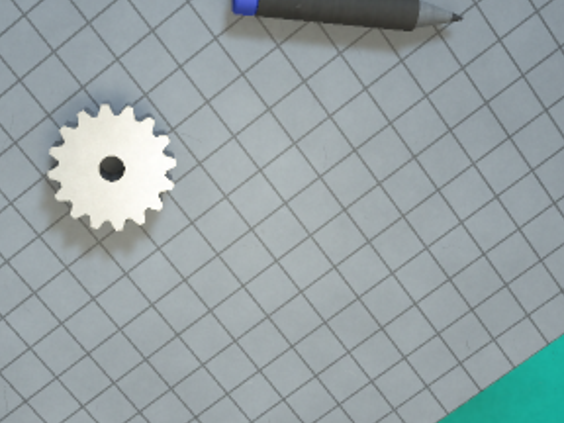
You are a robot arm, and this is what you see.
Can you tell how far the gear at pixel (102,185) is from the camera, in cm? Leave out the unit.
35.9

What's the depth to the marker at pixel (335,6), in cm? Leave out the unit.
36.4

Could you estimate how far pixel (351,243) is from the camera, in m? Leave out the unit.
0.404

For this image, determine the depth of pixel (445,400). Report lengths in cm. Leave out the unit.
42.9

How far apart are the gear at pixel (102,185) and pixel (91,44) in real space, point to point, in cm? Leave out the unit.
6.2

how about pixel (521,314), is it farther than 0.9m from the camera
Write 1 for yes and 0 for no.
0

